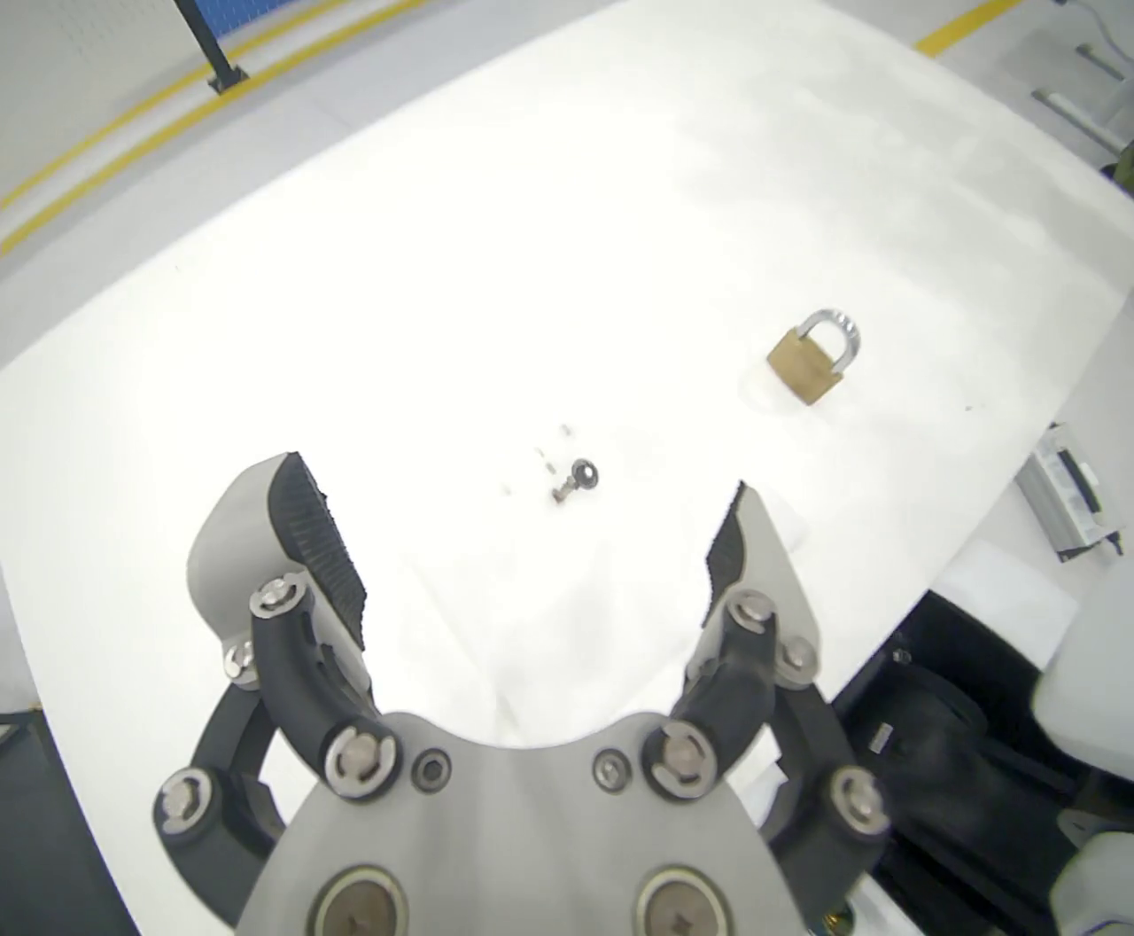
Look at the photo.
What's the minimum gripper opening that fits around the brass lock? I need it in cm. Round it. Reply in plain English.
=> The brass lock: about 5 centimeters.
Which lies at the greater depth: the table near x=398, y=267 or the key? Reply in plain English.
=> I think the table.
